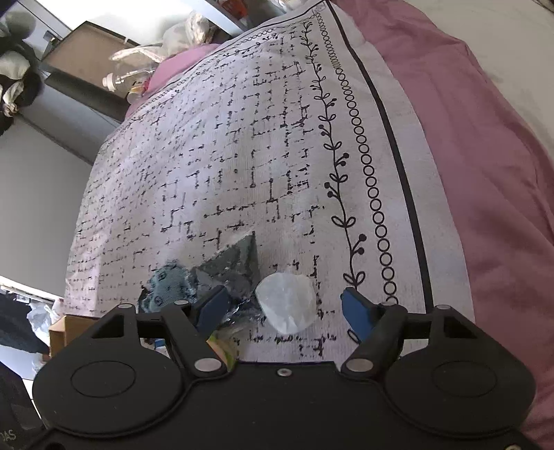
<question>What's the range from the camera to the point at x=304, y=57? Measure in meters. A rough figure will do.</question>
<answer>About 0.31 meters from the camera.</answer>
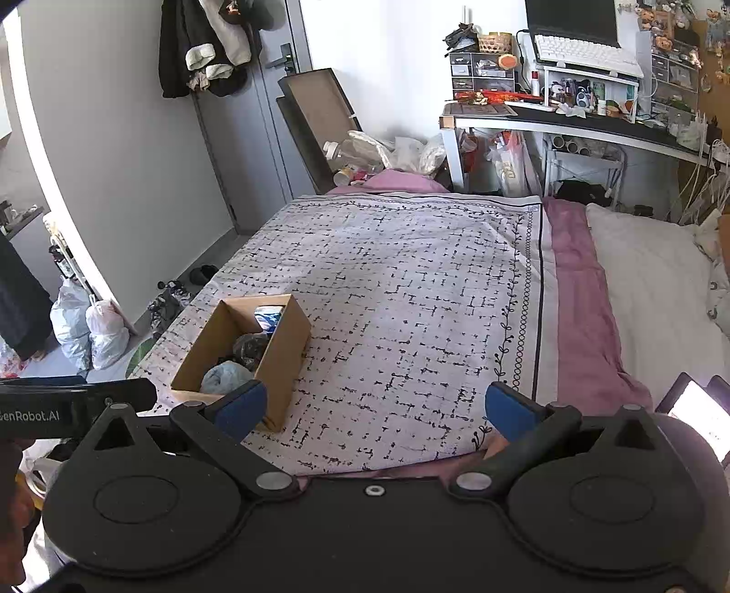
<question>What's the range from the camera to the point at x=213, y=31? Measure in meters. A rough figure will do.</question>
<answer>About 1.00 meters from the camera.</answer>
